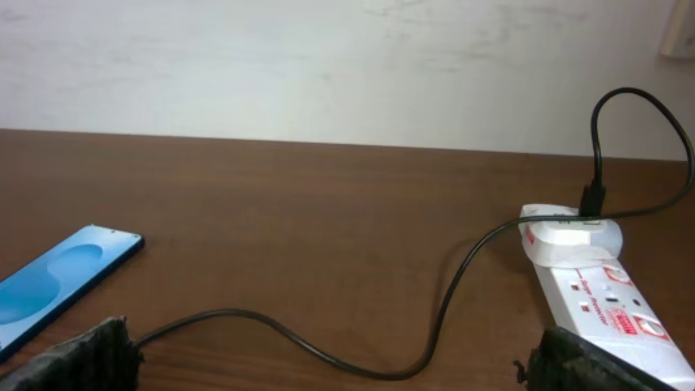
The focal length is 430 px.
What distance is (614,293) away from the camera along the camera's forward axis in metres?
0.322

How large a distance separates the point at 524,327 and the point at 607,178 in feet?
1.058

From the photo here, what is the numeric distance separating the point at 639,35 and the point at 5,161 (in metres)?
0.849

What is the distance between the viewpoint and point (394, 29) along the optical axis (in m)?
0.552

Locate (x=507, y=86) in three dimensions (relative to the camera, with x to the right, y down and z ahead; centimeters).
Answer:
(21.5, -14.6, 57.3)

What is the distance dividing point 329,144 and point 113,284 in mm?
358

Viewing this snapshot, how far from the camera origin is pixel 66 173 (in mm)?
544

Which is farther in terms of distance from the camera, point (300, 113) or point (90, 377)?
point (300, 113)

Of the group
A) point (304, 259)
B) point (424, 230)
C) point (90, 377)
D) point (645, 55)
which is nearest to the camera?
point (90, 377)

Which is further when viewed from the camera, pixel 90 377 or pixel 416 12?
pixel 416 12

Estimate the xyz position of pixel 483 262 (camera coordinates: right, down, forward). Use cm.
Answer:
(12.5, 6.2, 39.6)

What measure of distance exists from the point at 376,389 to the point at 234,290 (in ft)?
0.475

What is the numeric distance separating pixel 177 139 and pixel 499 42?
482mm

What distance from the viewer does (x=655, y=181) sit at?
543 mm

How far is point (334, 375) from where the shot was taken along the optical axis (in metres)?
0.287

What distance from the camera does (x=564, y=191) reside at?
1.690 feet

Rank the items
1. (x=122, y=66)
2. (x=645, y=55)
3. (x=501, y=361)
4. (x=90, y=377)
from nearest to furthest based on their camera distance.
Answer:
(x=90, y=377) < (x=501, y=361) < (x=645, y=55) < (x=122, y=66)

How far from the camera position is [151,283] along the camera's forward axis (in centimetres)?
36.2

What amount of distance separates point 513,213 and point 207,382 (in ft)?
1.153

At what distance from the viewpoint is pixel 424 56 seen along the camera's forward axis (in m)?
0.565

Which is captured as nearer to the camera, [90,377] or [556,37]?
[90,377]

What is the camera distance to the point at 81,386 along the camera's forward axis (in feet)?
0.249

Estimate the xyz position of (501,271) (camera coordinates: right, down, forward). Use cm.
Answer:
(13.8, 6.8, 38.5)
